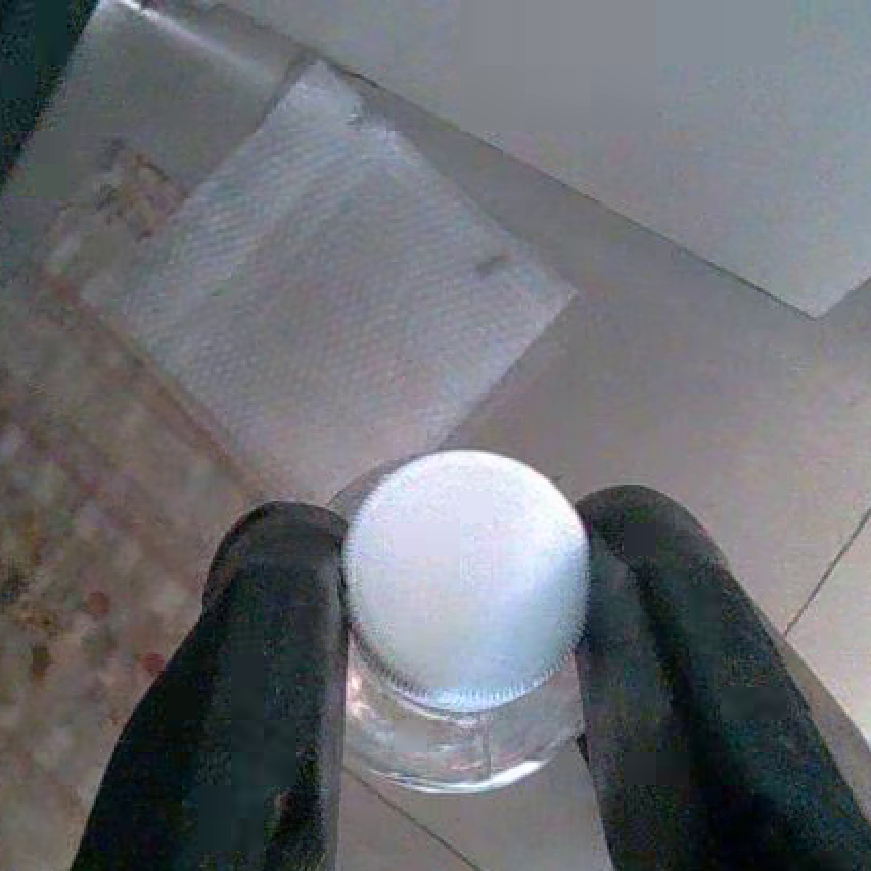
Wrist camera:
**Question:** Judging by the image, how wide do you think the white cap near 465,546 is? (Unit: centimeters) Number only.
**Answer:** 2.5

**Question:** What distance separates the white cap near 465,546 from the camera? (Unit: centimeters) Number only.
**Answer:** 8.6

